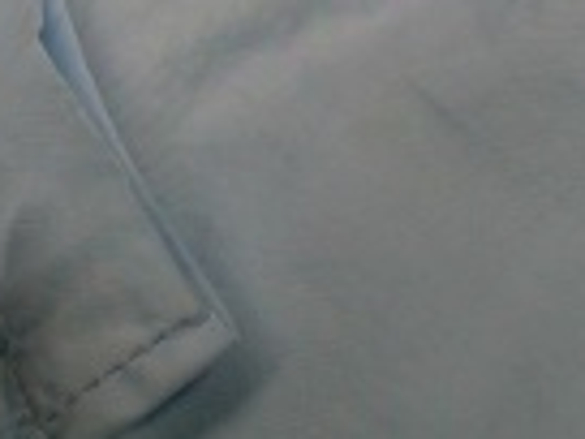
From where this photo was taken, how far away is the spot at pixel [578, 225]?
10.3 centimeters
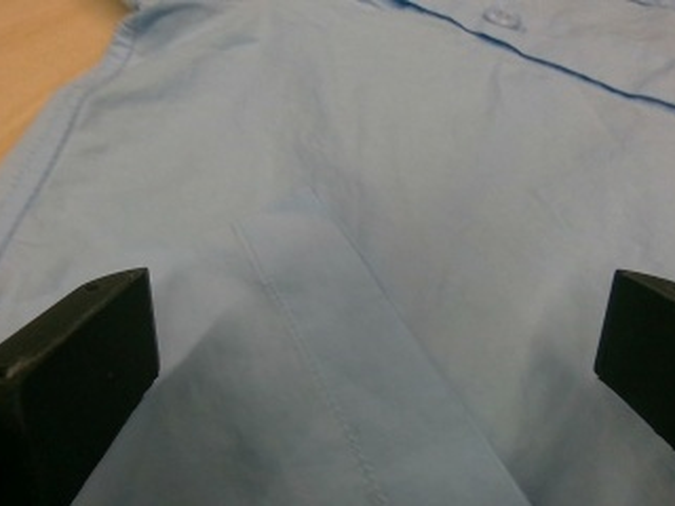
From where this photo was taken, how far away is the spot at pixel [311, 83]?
14.3 centimeters
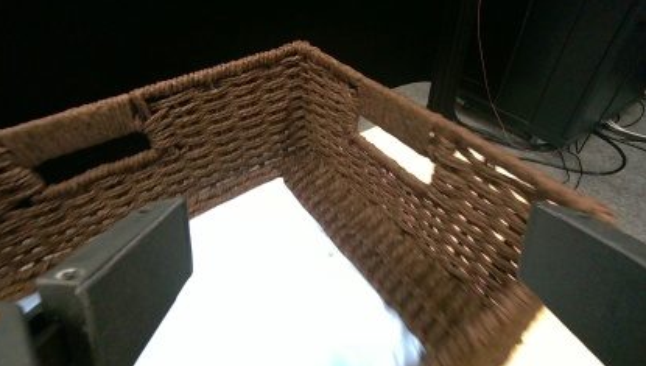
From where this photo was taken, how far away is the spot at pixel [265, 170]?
35.1 centimeters
